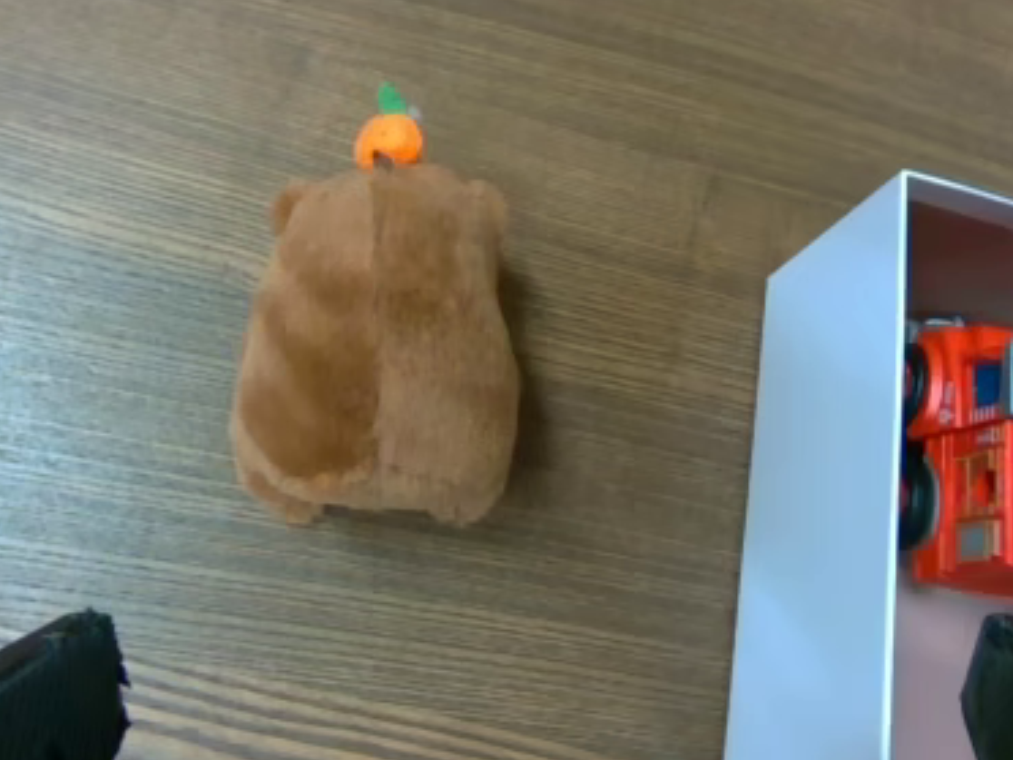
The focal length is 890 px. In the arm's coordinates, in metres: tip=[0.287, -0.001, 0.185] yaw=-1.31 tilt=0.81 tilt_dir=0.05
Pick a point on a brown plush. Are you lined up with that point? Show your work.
Brown plush: pixel (374, 401)
Going straight down, the gripper lands at: (406, 649)
Gap right in the picture ≈ -0.018 m
Gap up in the picture ≈ 0.058 m
Picture right, in the arm's axes = (cos(yaw), sin(yaw)) = (cos(-1.31), sin(-1.31)) = (0.258, -0.966)
Picture up, in the arm's axes = (-sin(yaw), cos(yaw)) = (0.966, 0.258)
Move = gap right × picture right + gap up × picture up = -0.018 × (0.258, -0.966) + 0.058 × (0.966, 0.258) = (0.051, 0.032) m
New position = tip + move = (0.287, -0.001) + (0.051, 0.032) = (0.338, 0.031) m
Distance to move = √(0.051² + 0.032²) = 0.060 m
Lined up (within 0.02 m)? 0.060 ≥ 0.02, so no
